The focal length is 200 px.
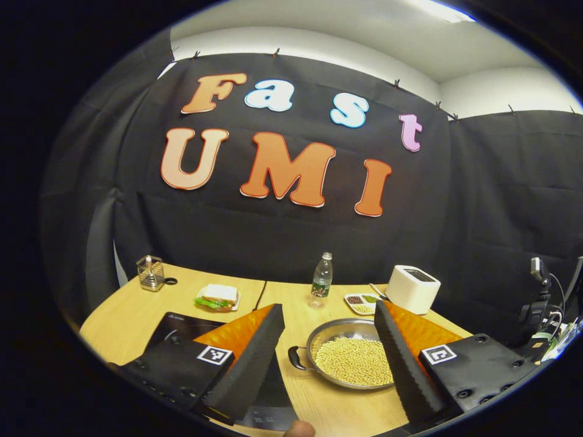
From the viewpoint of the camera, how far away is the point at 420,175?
2.785 ft

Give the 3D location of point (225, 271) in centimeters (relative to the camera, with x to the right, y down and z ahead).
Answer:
(-31.9, 27.6, 85.4)

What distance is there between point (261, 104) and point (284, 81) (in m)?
0.184

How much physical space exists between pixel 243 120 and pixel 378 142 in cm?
64.8

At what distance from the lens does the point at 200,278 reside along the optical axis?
70.1cm

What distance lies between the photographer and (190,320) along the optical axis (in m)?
0.377

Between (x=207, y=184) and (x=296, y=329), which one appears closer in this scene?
(x=296, y=329)

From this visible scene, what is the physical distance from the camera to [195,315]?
0.454 meters

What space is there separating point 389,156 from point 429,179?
0.300 meters

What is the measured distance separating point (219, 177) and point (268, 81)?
1.890ft

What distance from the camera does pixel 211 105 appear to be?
2.379ft

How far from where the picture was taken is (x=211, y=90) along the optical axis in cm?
70.2

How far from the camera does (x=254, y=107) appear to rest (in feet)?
2.445

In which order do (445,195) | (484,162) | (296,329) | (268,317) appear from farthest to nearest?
(445,195) → (484,162) → (296,329) → (268,317)

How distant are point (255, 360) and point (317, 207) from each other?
785 millimetres

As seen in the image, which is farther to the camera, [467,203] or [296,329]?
[467,203]

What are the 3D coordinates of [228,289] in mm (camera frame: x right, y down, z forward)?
(-226, 272, 602)

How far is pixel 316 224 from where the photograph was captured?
0.846m

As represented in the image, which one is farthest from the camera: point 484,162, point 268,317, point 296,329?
point 484,162

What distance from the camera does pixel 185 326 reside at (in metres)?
0.343

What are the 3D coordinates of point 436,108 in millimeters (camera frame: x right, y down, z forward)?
(869, -812, 781)

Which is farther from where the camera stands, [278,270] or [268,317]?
[278,270]

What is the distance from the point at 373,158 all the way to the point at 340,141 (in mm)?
186
